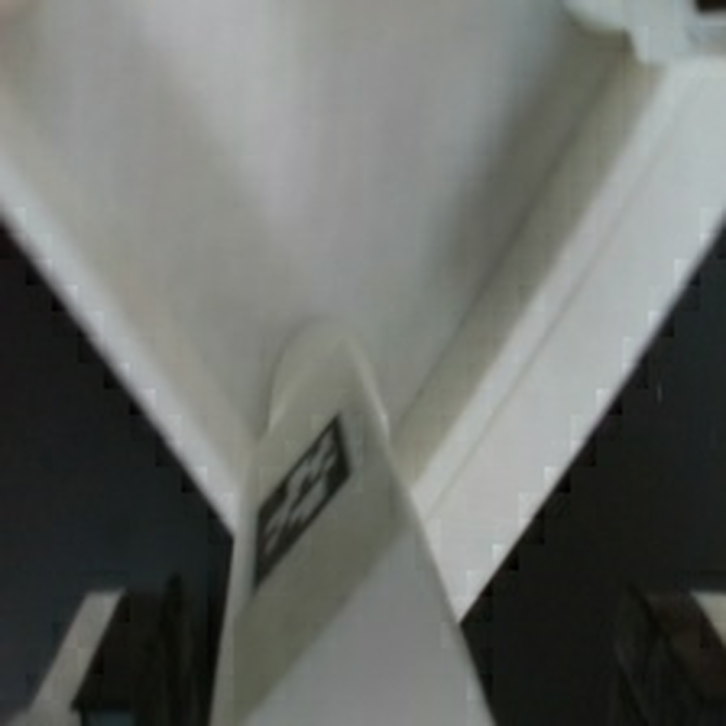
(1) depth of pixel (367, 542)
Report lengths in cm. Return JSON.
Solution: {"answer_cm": 6.8}
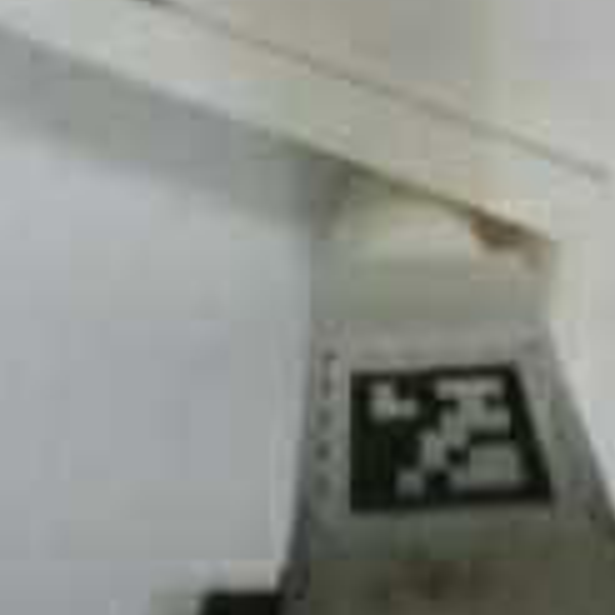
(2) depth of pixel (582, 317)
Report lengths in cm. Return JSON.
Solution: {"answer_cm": 12.3}
